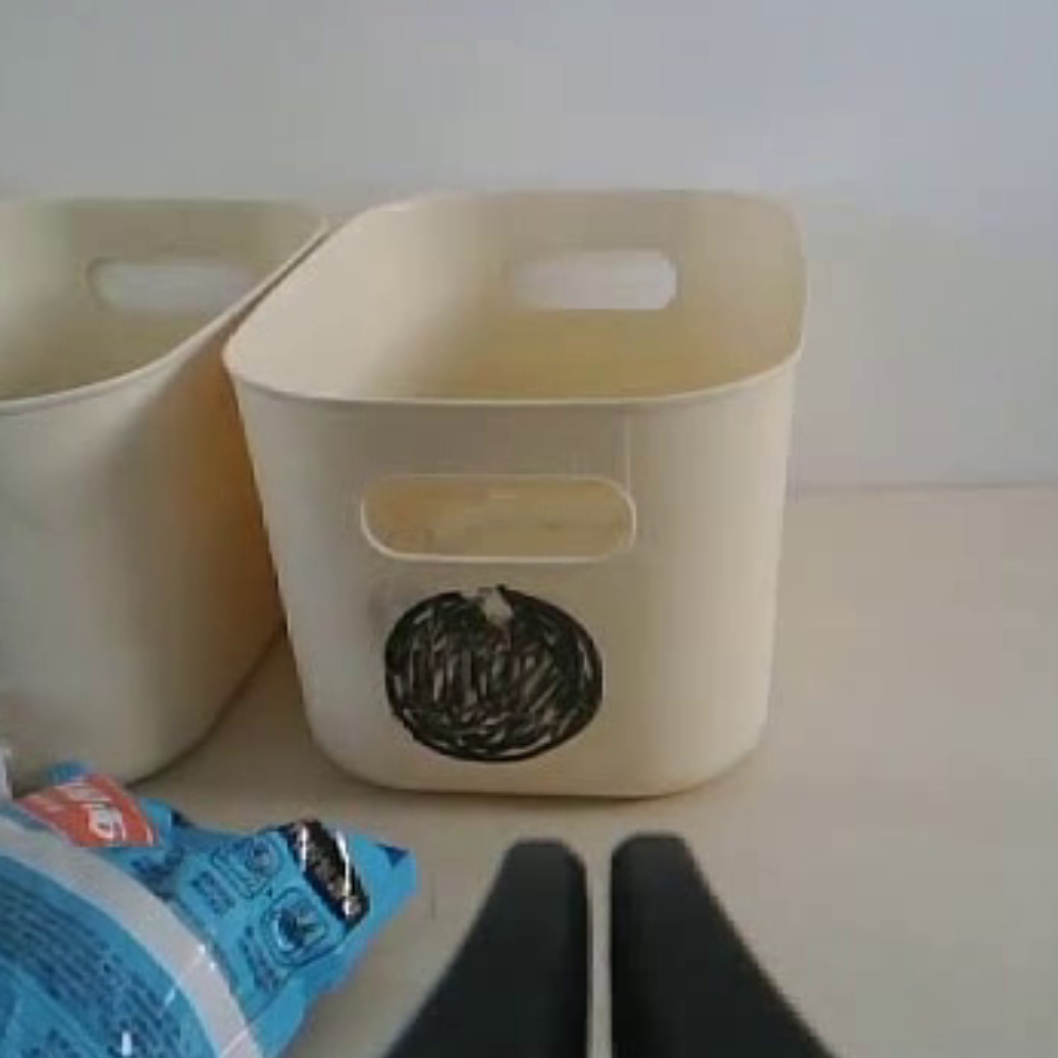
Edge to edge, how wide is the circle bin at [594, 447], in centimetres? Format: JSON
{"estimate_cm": 15.7}
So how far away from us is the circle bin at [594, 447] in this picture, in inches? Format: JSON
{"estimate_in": 16.3}
